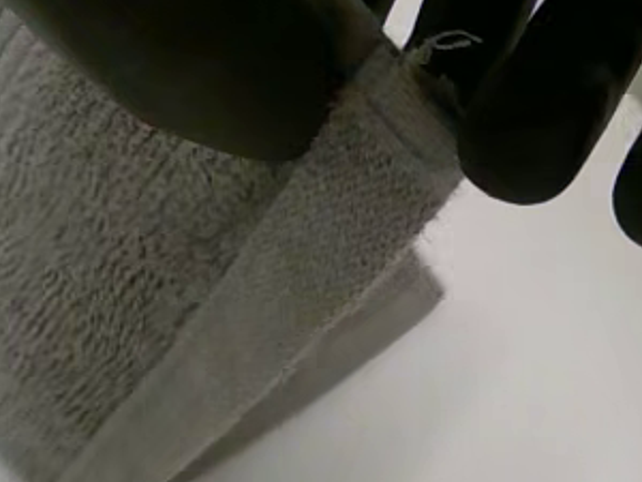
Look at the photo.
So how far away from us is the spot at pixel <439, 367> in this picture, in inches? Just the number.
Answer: 16.3
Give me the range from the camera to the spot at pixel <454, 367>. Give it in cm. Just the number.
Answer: 41.9
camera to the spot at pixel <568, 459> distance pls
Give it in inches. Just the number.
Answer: 16.8
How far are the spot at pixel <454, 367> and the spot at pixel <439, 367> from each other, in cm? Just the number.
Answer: 1.0
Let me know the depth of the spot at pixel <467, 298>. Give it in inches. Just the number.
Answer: 17.8
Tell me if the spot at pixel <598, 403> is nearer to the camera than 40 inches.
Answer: yes
